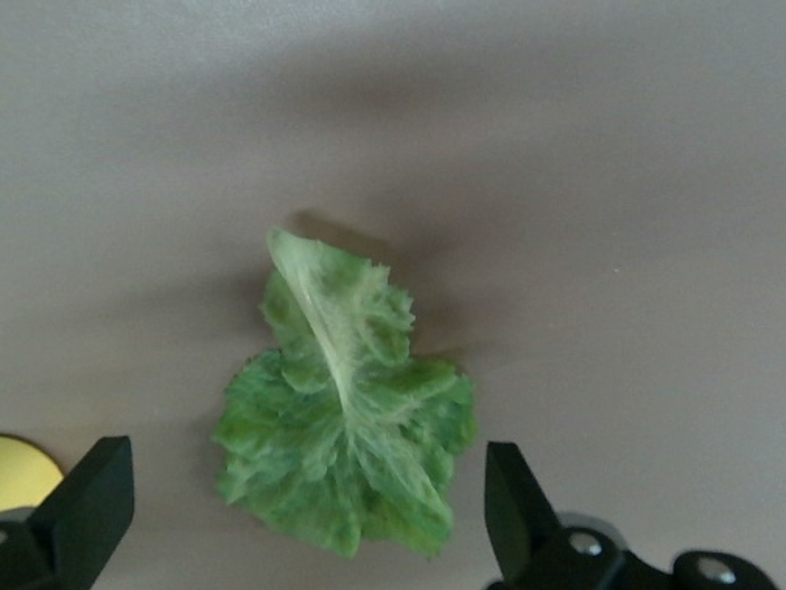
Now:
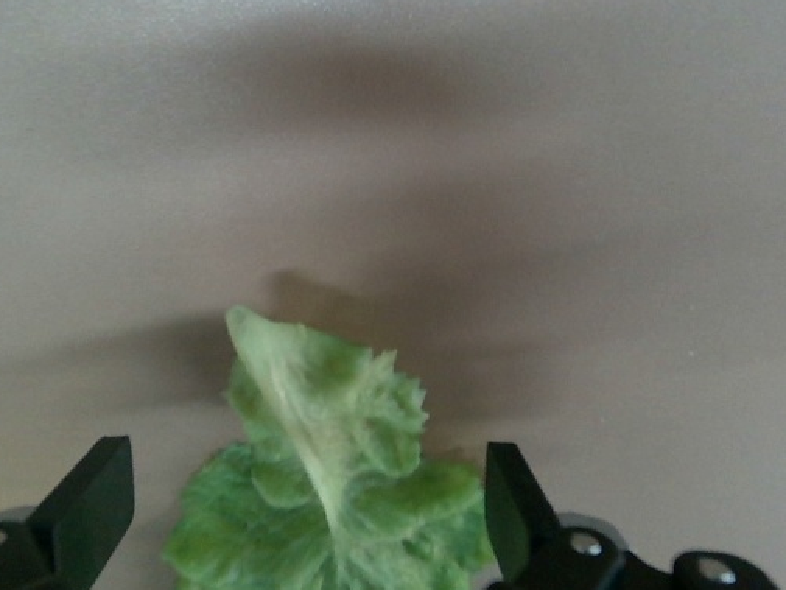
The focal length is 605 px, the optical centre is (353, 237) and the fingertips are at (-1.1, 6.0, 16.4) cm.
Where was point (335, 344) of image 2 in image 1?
[344, 256]
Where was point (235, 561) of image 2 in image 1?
[269, 439]
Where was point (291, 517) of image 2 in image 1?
[312, 407]
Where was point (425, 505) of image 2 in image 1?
[414, 386]
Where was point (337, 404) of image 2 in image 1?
[346, 302]
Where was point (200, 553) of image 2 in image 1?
[242, 433]
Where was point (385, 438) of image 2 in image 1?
[383, 336]
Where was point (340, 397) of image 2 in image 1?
[348, 297]
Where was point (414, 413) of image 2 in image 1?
[404, 315]
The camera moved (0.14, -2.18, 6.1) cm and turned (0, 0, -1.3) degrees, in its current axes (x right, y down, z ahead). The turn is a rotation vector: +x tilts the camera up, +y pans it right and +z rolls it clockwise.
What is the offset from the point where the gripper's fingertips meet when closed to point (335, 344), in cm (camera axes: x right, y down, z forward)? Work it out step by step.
Same point in image 1: (344, 256)
Lens distortion: small
With the camera's turn undone = (344, 256) rotated by (0, 0, 1.3) degrees = (344, 256)
Disparity in y = 256 − 344 = -88 px
Pixels from centre = 256 − 237 = 19 px
Depth = (focal length × move down − pixels from centre × move ahead) / disparity = (605 × (-2.18) − 19 × 6.1) / (-88) = (-1318.9 − 115.9) / (-88) = -1434.8 / (-88) = 16.3 cm
Right of the camera = (x − centre x) × depth / focal length = (335 − 353) × 16.3 / 605 = -0.5 cm
Down from the camera = (y − centre y) × depth / focal length = (344 − 237) × 16.3 / 605 = 2.9 cm
From the fingertips = (right, down, depth) − fingertips = (-0.5, 2.9, 16.3) − (-1.1, 6.0, 16.4) = (0.6, -3.1, -0.1) cm
Would closing now pinch that exact spot? no
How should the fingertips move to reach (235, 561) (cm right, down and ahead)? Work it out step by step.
Same point in image 1: (269, 439)
Lens distortion: small
With the camera's turn undone = (269, 439) rotated by (0, 0, 1.3) degrees = (264, 437)
Disparity in y = 437 − 561 = -124 px
Pixels from centre = 437 − 237 = 200 px
Depth = (focal length × move down − pixels from centre × move ahead) / disparity = (605 × (-2.18) − 200 × 6.1) / (-124) = (-1318.9 − 1220) / (-124) = -2538.9 / (-124) = 20.5 cm
Right of the camera = (x − centre x) × depth / focal length = (235 − 353) × 20.5 / 605 = -4.0 cm
Down from the camera = (y − centre y) × depth / focal length = (561 − 237) × 20.5 / 605 = 11.0 cm
From the fingertips = (right, down, depth) − fingertips = (-4.0, 11.0, 20.5) − (-1.1, 6.0, 16.4) = (-2.9, 5.0, 4.1) cm
Would closing now pinch that exact spot? no
